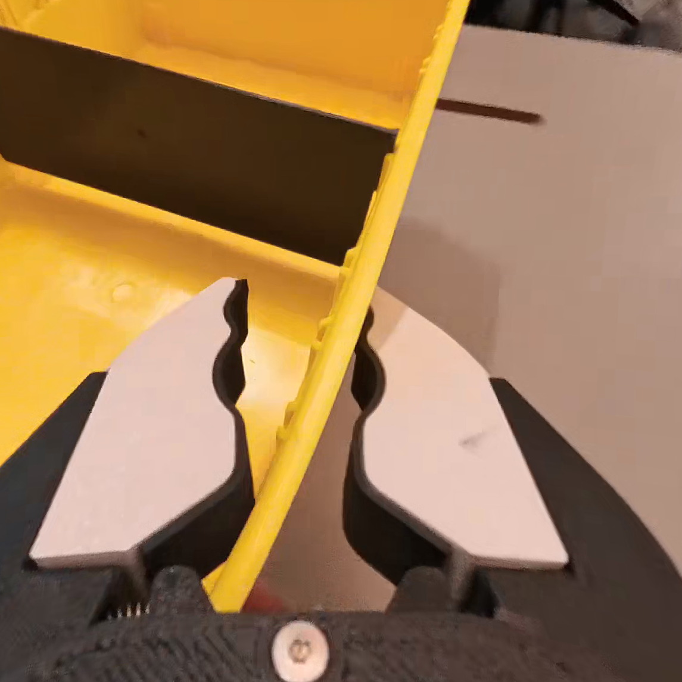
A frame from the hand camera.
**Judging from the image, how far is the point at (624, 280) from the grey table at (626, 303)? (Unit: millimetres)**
19 millimeters.

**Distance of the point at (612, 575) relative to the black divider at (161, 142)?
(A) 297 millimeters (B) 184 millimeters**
(B)

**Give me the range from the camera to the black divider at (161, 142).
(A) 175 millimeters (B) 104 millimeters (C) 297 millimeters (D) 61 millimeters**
(A)

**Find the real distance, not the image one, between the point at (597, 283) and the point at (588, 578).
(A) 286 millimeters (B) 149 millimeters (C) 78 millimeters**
(A)

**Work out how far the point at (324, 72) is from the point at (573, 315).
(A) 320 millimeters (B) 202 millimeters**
(B)

